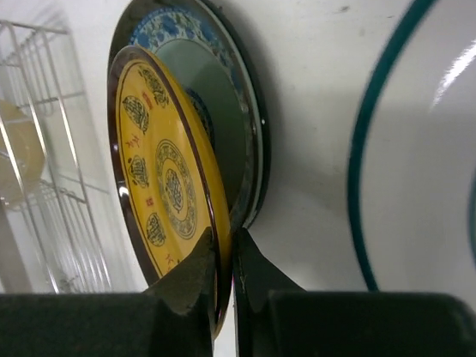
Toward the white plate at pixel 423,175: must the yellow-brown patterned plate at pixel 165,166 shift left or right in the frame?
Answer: right
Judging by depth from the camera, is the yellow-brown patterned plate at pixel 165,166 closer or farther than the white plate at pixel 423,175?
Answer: farther
